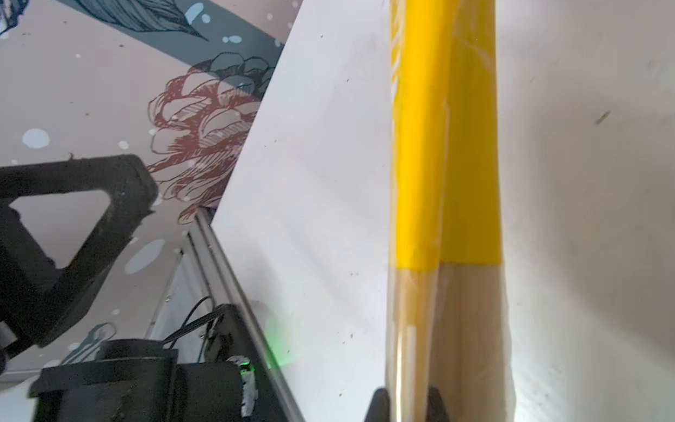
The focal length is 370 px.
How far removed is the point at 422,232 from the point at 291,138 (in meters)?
0.379

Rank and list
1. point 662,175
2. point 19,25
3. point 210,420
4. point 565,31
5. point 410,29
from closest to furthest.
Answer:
point 410,29 → point 662,175 → point 565,31 → point 210,420 → point 19,25

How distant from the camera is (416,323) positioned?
0.245 feet

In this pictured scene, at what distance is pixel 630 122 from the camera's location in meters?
0.160

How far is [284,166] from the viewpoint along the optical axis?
43.8cm

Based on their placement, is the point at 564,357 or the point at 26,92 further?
the point at 26,92

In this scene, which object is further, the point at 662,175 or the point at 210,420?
the point at 210,420

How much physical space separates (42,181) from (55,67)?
437 mm

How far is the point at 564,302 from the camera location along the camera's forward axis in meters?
0.171

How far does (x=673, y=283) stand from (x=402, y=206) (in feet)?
0.487

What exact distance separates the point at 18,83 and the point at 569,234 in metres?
0.581

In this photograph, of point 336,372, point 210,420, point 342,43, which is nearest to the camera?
point 336,372

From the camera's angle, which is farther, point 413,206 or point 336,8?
point 336,8

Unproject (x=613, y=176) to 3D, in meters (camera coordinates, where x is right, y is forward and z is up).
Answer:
(0.139, 0.162, 0.016)

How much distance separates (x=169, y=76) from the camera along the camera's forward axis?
537mm

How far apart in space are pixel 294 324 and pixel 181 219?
34.8 centimetres

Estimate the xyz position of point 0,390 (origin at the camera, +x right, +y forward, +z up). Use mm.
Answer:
(-229, 312, -117)

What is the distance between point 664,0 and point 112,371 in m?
0.412

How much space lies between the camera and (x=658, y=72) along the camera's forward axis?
0.153 m

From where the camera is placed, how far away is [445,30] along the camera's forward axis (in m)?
0.072

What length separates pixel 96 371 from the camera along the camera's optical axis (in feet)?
0.993

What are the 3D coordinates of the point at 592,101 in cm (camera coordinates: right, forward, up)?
(14.0, 17.7, 5.6)

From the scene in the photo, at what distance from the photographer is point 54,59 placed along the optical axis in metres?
0.484
